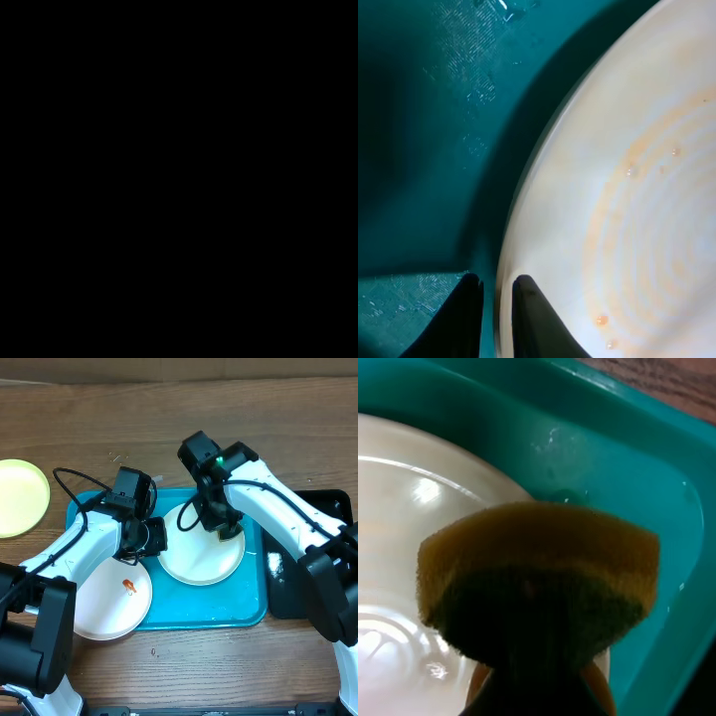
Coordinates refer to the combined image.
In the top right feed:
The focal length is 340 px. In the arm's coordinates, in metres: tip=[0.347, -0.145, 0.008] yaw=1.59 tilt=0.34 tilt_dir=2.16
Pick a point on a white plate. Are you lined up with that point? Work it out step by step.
White plate: at (685, 200)
Spot straight below the gripper: (488, 278)
Offset right in the image ≈ 0.069 m
Offset up in the image ≈ 0.019 m
Image right, in the arm's axes = (cos(yaw), sin(yaw)) = (cos(1.59), sin(1.59)) = (-0.019, 1.000)
Image up, in the arm's axes = (-sin(yaw), cos(yaw)) = (-1.000, -0.019)
Move = offset right × image right + offset up × image up = 0.069 × (-0.019, 1.000) + 0.019 × (-1.000, -0.019) = (-0.020, 0.069) m
Target = tip + move = (0.347, -0.145) + (-0.020, 0.069) = (0.327, -0.076) m
Distance to move = √((-0.020)² + 0.069²) = 0.072 m
Lined up (within 0.02 m)? 0.072 ≥ 0.02, so no
